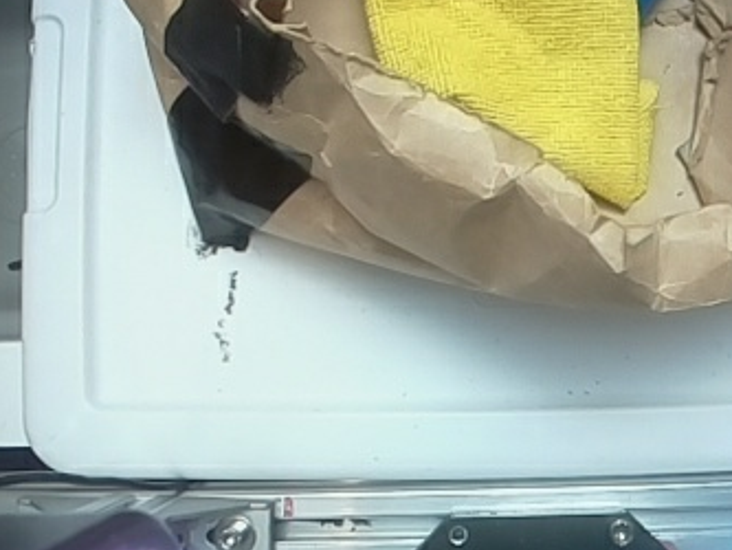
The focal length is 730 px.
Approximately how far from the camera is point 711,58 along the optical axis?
28.4cm

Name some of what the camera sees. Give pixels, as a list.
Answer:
- cloth (515, 14)
- basket (436, 190)
- white lid (502, 377)

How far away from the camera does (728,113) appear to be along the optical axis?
0.280 m

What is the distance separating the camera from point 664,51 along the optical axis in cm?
28.7

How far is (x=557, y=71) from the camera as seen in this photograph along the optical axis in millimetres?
264

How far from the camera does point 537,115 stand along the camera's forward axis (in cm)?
26.3
